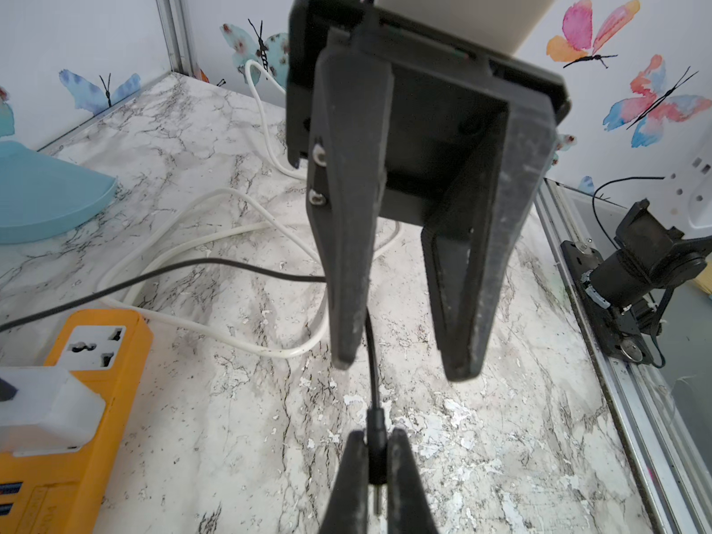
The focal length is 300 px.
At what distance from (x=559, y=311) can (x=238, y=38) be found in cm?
70.2

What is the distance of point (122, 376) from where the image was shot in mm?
226

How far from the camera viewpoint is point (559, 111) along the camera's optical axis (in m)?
0.10

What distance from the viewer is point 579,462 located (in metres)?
0.28

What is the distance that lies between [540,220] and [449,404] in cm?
41.4

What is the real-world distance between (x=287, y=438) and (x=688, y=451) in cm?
44.0

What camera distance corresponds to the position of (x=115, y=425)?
21.8 centimetres

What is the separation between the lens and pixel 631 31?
0.47m

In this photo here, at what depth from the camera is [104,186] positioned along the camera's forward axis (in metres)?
0.36

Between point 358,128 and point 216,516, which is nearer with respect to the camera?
point 358,128

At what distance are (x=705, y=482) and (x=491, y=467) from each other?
25.5cm

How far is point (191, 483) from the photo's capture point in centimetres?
21.9

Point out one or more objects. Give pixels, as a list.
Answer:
- limp black cable (217,262)

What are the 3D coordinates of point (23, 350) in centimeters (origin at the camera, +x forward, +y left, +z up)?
(25.0, 26.4, -6.2)

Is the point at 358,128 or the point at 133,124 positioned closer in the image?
the point at 358,128

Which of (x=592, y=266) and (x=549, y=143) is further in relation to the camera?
(x=592, y=266)

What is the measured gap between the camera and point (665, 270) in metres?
0.34

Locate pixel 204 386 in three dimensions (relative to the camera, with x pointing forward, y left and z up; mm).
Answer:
(260, 129, -95)
